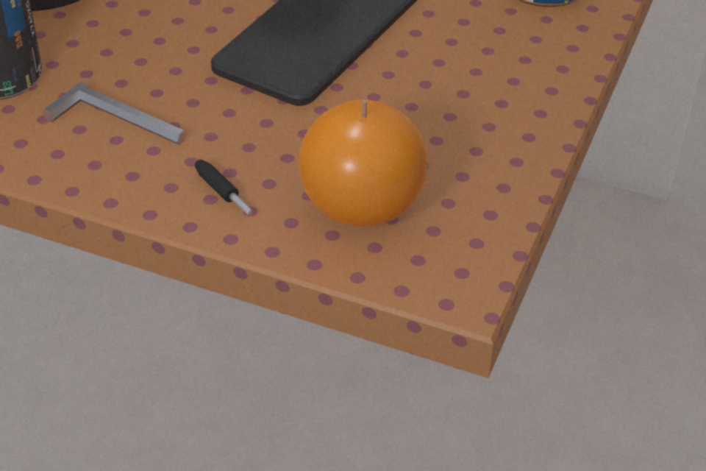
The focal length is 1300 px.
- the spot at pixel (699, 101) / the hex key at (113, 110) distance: 1294 mm.
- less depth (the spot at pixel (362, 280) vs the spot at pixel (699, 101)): The spot at pixel (362, 280).
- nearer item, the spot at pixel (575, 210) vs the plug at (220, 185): The plug at (220, 185).
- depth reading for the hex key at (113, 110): 775 mm.
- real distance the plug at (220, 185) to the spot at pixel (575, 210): 1056 mm.
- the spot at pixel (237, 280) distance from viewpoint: 700 mm.
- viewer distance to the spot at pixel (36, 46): 789 mm.
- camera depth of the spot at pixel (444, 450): 1426 mm.
